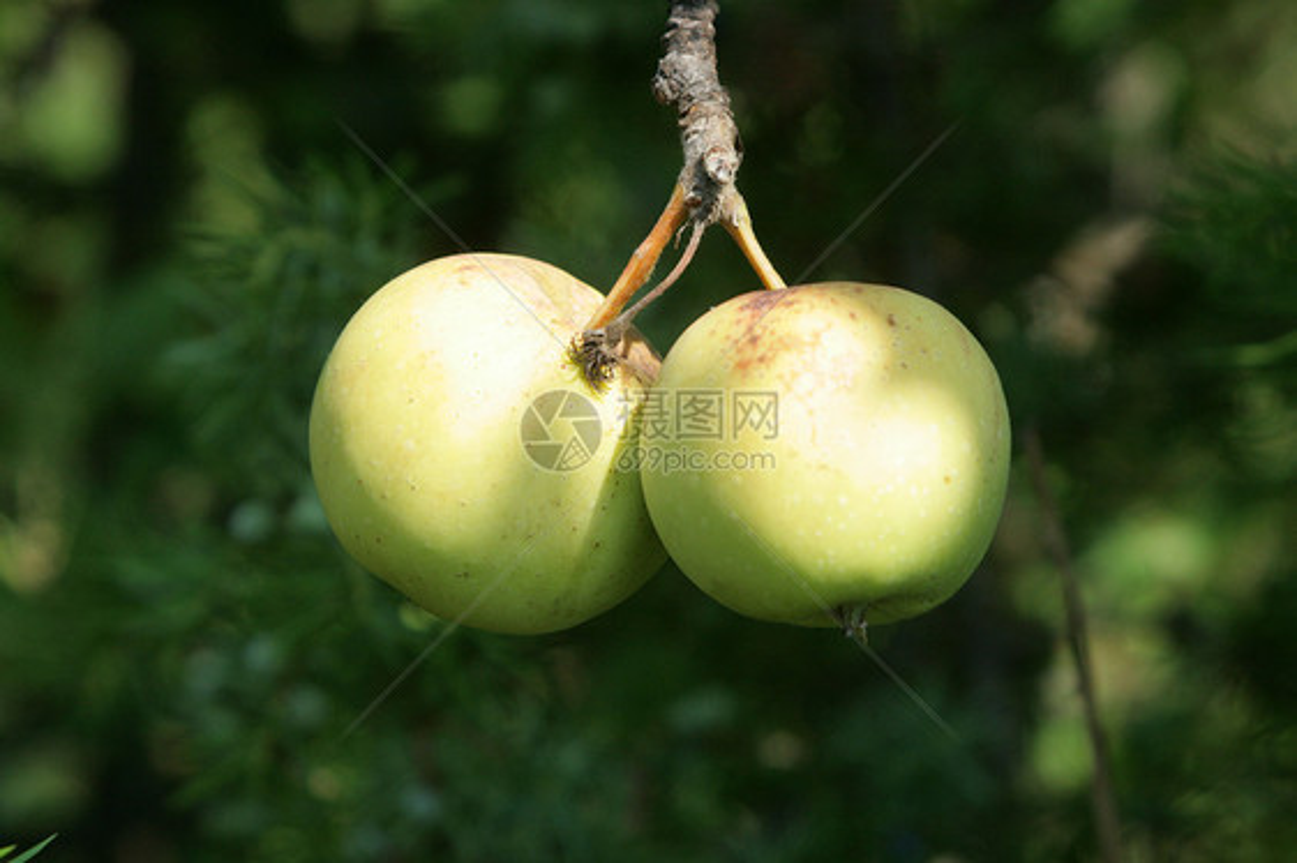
The apple stem at 642,259 length, in centimeters? Number only.
Answer: 2.6
How wide does the hand have to open to take the green apple at 485,448, in centimeters? Number only.
Answer: 6.0
What's the distance to the apple stem at 642,259 from the camera position, in centimeters? Number only.
Answer: 30.0
How far does the apple stem at 642,259 sit from the green apple at 485,448, in centimeters? Number only.
Answer: 3.7
